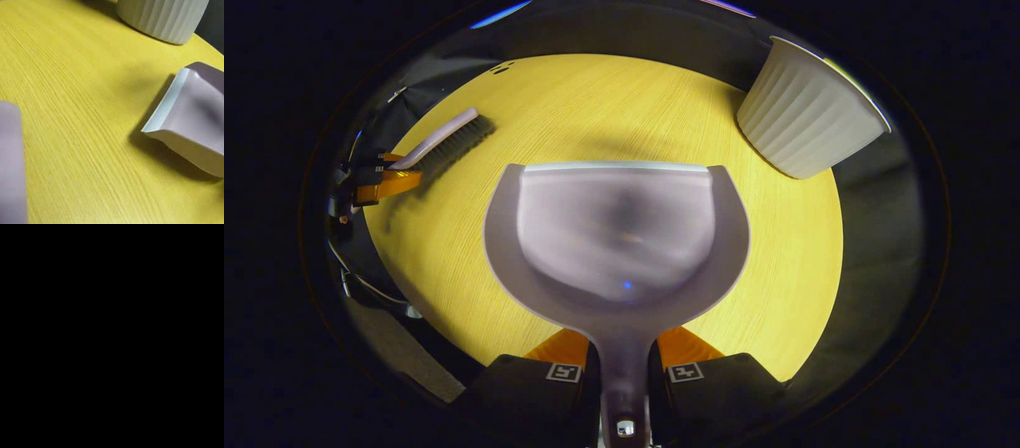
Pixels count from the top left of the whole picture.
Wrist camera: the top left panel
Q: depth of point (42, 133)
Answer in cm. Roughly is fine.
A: About 19 cm.
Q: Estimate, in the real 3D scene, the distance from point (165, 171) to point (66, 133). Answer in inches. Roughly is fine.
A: About 4 in.
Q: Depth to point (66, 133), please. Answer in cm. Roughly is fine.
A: About 20 cm.
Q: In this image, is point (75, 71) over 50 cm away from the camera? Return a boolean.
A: False
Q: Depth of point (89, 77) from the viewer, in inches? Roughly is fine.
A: About 10 in.
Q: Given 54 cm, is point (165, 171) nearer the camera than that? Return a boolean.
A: True
